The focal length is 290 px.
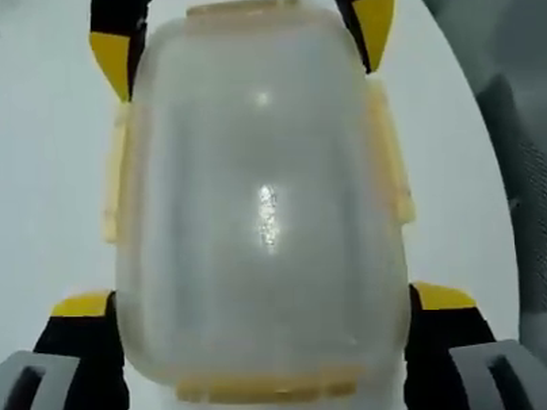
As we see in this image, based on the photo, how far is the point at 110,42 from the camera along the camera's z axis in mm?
97

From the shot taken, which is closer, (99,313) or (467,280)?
(99,313)

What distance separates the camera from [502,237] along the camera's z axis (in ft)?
0.55

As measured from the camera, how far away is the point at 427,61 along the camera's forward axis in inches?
7.90

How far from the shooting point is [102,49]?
0.10 m

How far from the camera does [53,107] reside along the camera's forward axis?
19.9cm

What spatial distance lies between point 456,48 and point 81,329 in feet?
1.18

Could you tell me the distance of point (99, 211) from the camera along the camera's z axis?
6.99 inches

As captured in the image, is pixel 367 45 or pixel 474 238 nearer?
pixel 367 45

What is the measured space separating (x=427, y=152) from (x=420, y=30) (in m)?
0.13

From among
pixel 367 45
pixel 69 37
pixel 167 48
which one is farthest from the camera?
pixel 69 37

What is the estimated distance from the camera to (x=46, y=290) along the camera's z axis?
0.16m

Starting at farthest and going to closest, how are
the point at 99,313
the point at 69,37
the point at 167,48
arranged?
1. the point at 69,37
2. the point at 167,48
3. the point at 99,313

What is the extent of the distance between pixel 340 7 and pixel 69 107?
23.3 centimetres

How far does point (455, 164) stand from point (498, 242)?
0.07 m

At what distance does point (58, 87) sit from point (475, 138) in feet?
1.24

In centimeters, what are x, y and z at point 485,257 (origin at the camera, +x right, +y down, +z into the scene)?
(15.3, 4.5, 16.5)

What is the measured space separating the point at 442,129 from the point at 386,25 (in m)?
0.11

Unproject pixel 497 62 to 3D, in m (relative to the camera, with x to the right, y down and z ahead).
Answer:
(0.221, -0.124, 0.188)

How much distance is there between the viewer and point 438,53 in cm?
20.3

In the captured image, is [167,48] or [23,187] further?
[23,187]

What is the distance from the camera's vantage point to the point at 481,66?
20.6 cm

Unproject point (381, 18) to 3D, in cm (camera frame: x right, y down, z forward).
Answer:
(5.0, -8.2, 10.3)
